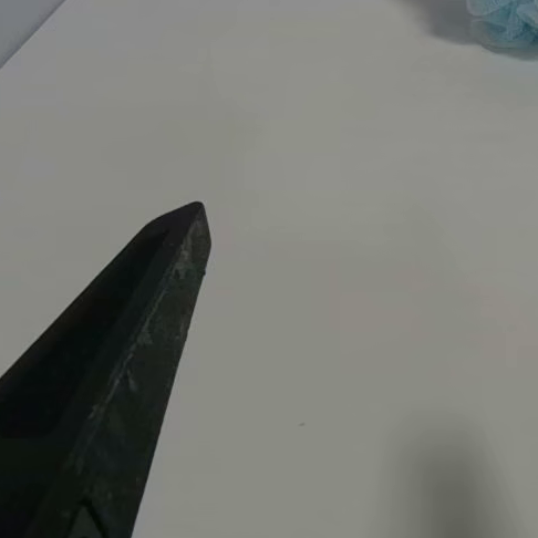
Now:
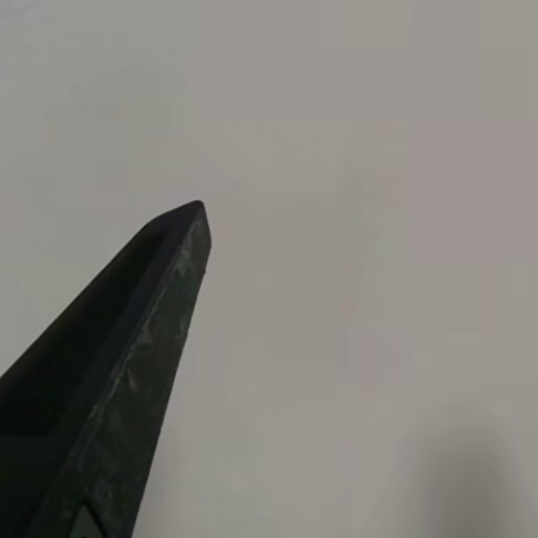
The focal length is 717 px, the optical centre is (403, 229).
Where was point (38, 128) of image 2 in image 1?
[159, 36]
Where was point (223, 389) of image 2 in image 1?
[285, 255]
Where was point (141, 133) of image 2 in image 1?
[253, 57]
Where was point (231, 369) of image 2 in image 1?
[297, 242]
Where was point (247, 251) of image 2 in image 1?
[331, 159]
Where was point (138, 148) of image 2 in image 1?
[248, 67]
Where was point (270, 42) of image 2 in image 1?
[387, 15]
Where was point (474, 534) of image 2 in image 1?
[502, 411]
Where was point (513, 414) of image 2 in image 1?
out of view
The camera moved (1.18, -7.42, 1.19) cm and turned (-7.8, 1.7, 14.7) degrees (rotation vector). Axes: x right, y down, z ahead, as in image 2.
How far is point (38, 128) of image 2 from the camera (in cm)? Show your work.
In image 1: (159, 36)
Lens distortion: small
Corrected for the turn = (159, 36) rotated by (7.8, -1.7, -14.7) degrees = (68, 1)
Parallax in y = 1 - 128 = -127 px
Pixels from centre = 1 - 229 = -228 px
Depth = (focal length * move down - pixels from centre * move ahead) / parallax = (717 * (-7.42) - (-228) * 1.19) / (-127) = (-5320.14 - (-271.32)) / (-127) = -5048.82 / (-127) = 39.8 cm
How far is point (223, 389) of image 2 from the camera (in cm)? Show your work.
In image 1: (285, 255)
Lens distortion: small
Corrected for the turn = (285, 255) rotated by (7.8, -1.7, -14.7) degrees = (261, 190)
Parallax in y = 190 - 389 = -199 px
Pixels from centre = 190 - 229 = -39 px
Depth = (focal length * move down - pixels from centre * move ahead) / parallax = (717 * (-7.42) - (-39) * 1.19) / (-199) = (-5320.14 - (-46.41)) / (-199) = -5273.73 / (-199) = 26.5 cm
